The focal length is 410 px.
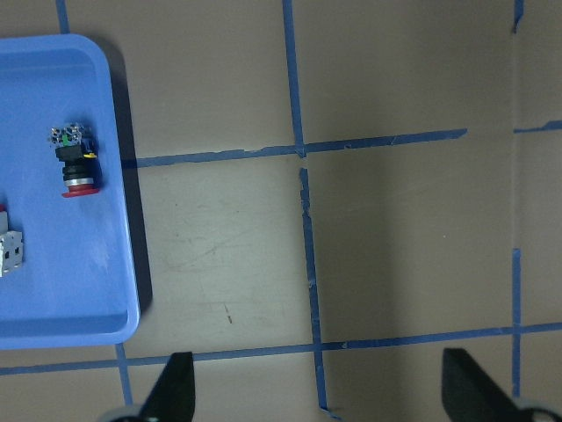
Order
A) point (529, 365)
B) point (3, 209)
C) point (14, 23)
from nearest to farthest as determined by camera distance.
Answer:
point (14, 23) < point (3, 209) < point (529, 365)

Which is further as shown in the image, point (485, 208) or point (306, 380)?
point (306, 380)

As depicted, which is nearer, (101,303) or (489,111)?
(489,111)

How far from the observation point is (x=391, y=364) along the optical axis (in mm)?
501

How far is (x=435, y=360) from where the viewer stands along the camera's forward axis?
1.641 ft

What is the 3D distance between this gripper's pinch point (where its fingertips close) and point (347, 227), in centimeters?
31.9

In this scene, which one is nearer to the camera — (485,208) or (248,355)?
(485,208)

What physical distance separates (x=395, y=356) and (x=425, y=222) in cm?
16.9

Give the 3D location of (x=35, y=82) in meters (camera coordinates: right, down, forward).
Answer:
(-0.271, -0.142, 0.443)

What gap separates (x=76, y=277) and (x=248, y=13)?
14.04 inches

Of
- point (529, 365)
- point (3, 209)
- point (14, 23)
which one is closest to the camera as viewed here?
point (14, 23)

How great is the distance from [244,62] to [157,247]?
0.231m

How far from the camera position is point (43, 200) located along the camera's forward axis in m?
0.466

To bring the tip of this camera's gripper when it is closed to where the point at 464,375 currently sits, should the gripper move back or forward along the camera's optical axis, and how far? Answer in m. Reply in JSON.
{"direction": "back", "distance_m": 0.033}

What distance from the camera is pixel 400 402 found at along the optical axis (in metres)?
0.510

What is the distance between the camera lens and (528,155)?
0.457 meters

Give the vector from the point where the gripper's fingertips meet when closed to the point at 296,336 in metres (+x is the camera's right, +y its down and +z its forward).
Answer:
(0.003, 0.092, 0.334)

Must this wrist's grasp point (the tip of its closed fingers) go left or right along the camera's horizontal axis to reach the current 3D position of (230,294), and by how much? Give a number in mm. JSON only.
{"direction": "left", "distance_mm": 75}

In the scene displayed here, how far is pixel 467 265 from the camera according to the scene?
47.9cm

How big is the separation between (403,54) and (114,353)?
48.4 cm

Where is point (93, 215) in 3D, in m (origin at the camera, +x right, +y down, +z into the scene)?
(-0.218, 0.004, 0.468)

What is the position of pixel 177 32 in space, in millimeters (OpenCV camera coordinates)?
(-113, -193, 435)

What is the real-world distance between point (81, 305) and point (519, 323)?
1.731 feet

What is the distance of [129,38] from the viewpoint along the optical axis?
436mm

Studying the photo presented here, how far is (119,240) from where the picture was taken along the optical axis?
1.542 feet

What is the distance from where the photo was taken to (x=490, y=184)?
463 mm

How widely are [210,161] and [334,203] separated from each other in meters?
0.148
